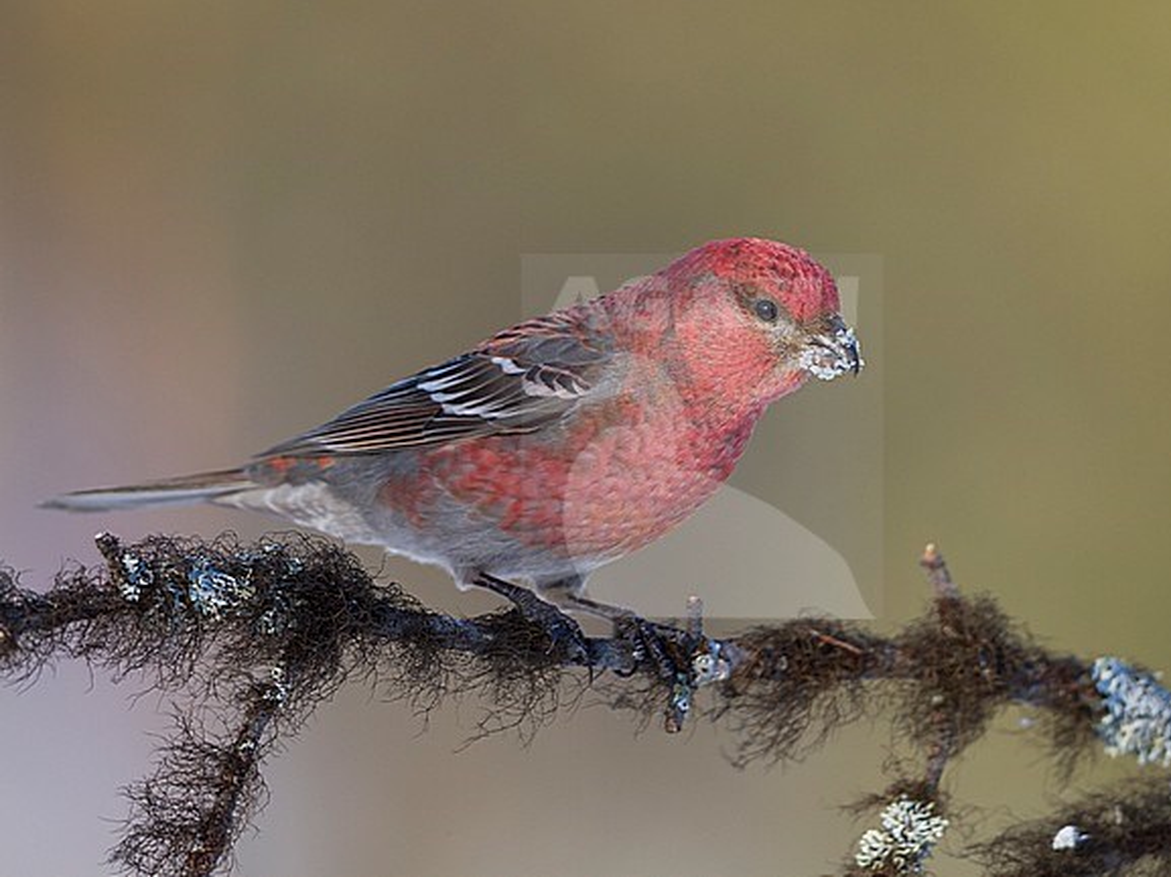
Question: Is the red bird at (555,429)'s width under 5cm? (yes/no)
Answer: No.

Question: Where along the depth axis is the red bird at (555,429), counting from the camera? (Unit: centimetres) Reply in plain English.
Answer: The red bird at (555,429) has a depth from the camera of 60.5cm.

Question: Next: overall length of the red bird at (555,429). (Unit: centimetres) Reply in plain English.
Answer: Based on the photo, the length of the red bird at (555,429) is estimated at 21.0cm.

